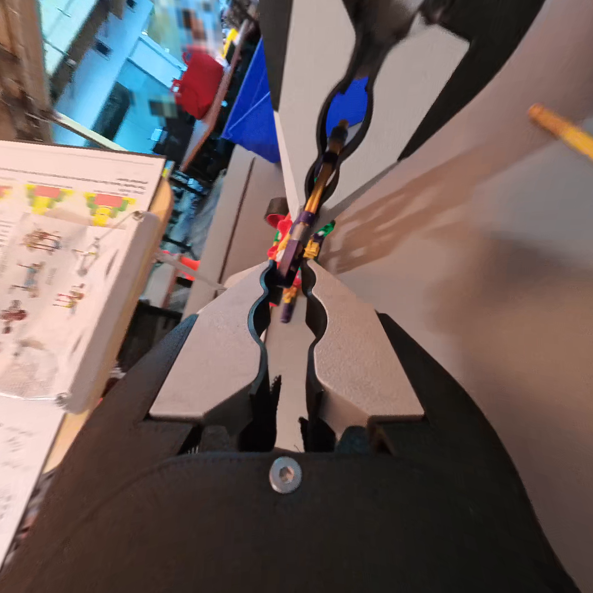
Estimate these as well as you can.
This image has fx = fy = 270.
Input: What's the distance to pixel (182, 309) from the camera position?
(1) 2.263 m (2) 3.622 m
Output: 2
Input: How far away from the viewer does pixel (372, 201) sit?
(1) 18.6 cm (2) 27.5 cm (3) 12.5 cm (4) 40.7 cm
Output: 2
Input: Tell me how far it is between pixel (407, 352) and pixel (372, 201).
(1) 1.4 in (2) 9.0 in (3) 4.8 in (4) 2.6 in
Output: 2
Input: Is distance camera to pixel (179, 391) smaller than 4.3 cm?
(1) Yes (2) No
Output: 2
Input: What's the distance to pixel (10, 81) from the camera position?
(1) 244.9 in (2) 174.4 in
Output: 2
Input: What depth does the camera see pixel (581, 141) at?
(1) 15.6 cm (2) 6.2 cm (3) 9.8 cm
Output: 1
